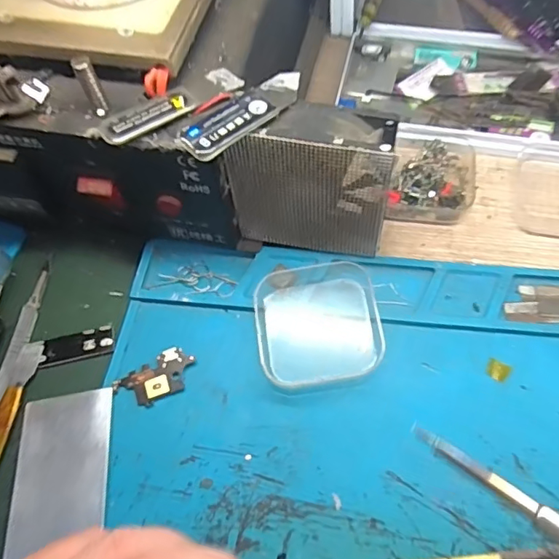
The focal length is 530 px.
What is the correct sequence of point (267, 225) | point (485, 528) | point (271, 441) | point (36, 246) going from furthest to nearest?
1. point (36, 246)
2. point (267, 225)
3. point (271, 441)
4. point (485, 528)

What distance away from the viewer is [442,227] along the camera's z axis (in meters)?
0.317

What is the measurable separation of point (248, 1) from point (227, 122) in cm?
10.1

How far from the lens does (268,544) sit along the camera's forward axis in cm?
23.2

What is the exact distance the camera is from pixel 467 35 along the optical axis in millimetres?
383

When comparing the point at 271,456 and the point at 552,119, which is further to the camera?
the point at 552,119

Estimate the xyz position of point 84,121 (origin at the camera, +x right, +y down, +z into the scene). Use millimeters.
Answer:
(-89, -73, 258)

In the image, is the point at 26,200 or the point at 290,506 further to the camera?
the point at 26,200

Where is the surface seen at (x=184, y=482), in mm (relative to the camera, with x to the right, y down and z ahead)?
(-45, 96, 252)

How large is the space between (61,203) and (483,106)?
275 mm

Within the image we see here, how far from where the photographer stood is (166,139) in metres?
0.249

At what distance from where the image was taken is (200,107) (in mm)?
255

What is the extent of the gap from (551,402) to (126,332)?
0.226 metres

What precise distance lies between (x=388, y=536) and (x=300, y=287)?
133 mm

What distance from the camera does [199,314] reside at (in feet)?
0.971

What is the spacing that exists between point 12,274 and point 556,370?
305 mm

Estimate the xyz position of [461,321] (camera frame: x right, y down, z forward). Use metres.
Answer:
(0.100, 0.023, 0.279)

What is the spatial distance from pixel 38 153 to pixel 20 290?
3.33 inches

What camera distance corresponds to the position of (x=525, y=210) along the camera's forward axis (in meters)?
0.317

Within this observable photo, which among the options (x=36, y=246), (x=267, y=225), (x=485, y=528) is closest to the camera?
(x=485, y=528)

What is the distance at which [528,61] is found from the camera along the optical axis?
0.377 metres

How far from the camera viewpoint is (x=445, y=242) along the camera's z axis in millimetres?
313

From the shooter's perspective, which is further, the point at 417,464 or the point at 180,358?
the point at 180,358
